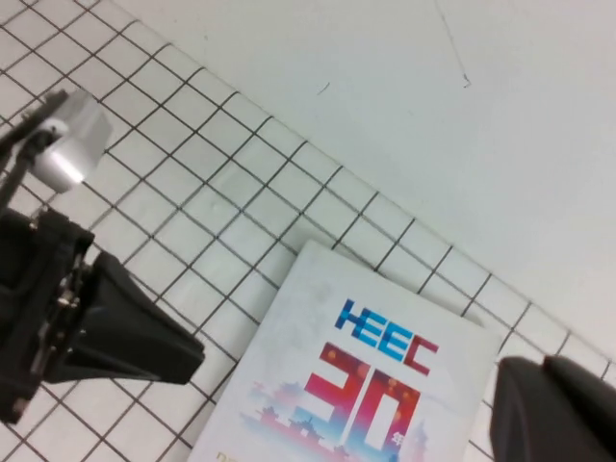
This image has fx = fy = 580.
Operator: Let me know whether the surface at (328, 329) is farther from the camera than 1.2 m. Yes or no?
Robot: no
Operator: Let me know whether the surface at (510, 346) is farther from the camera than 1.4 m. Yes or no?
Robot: no
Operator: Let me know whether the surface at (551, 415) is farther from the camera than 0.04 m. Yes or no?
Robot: yes
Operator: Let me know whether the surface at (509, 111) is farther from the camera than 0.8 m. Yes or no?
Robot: no
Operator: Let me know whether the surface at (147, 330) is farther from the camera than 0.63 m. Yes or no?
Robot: no
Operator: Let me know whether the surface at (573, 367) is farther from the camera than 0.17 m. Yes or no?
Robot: no
